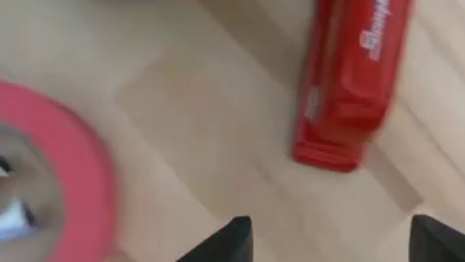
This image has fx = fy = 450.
In its own frame, the gripper should go toward the red stapler at (359, 38) by 0.02 meters right and 0.04 meters up.
Straight-line range from the fingertips to the red-pink tape roll at (61, 142): 0.15 meters.
Along the tool axis, the red stapler at (359, 38) sits beyond the tool tip by 0.09 meters.
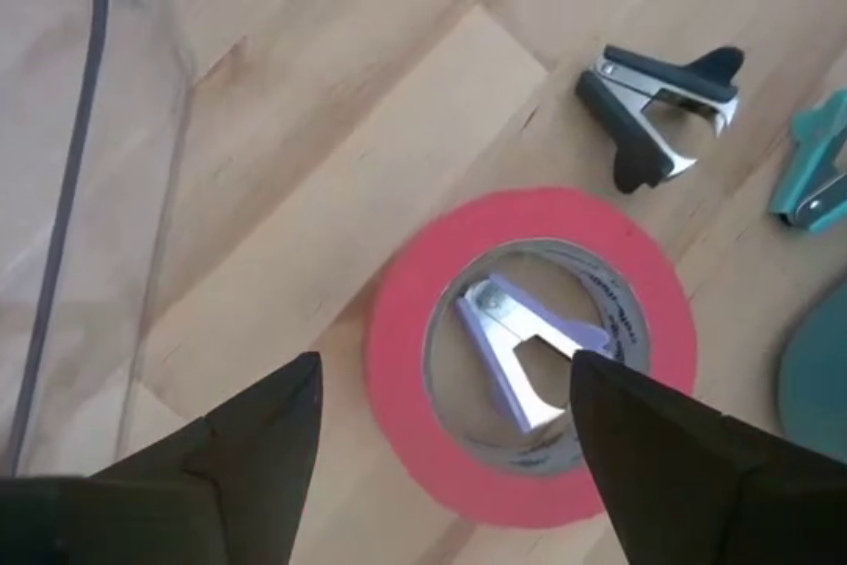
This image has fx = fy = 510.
In its own frame, the gripper should go toward the black stapler remover at (626, 120) by 0.07 meters right and 0.05 meters up.
Straight-line range from the fingertips to the red-pink tape roll at (424, 410): 0.06 meters.
Along the tool axis, the black stapler remover at (626, 120) sits beyond the tool tip by 0.10 meters.
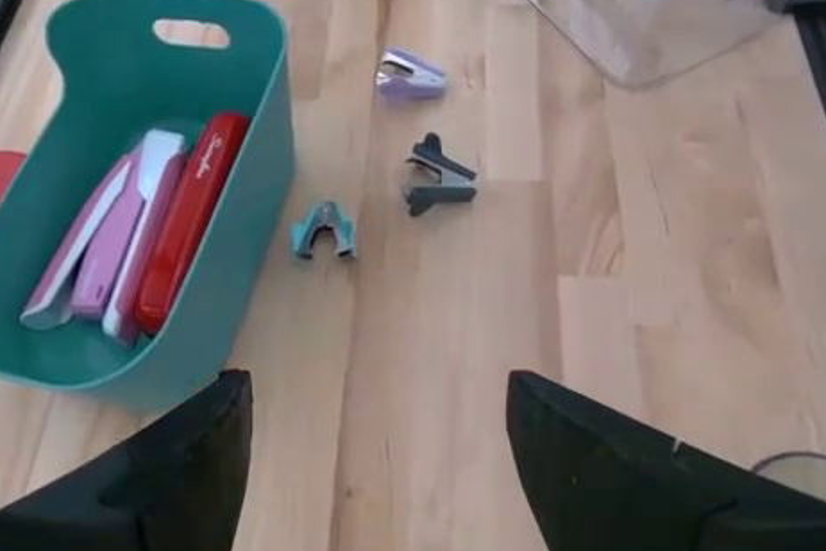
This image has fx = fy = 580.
Straight-line range from the fingertips to the red stapler: 0.31 meters.
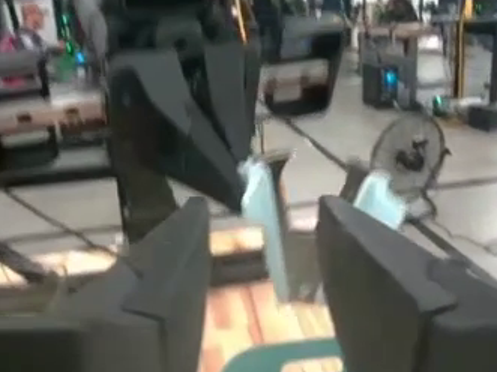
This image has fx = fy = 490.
Straight-line range from the fingertips to the remover at (263, 209): 0.05 meters.
